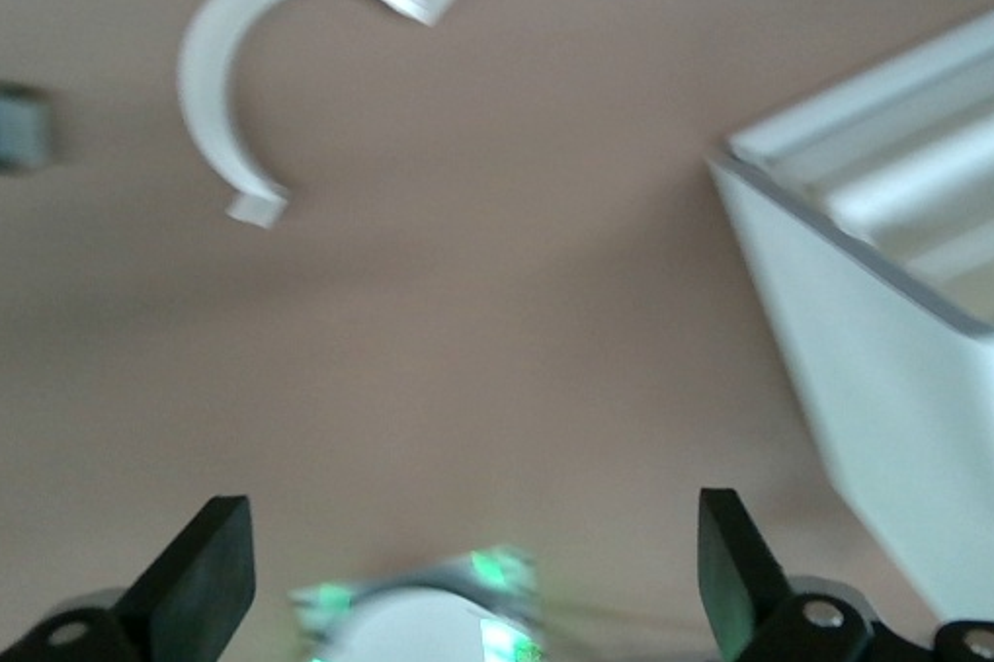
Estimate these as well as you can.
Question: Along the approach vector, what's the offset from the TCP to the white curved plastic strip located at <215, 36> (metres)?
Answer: 0.313 metres

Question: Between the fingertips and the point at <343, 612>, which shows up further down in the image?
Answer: the point at <343, 612>

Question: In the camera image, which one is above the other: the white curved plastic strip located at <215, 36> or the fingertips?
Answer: the white curved plastic strip located at <215, 36>

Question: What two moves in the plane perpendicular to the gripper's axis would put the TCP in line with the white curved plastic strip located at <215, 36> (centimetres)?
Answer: left by 18.2 centimetres and up by 14.9 centimetres

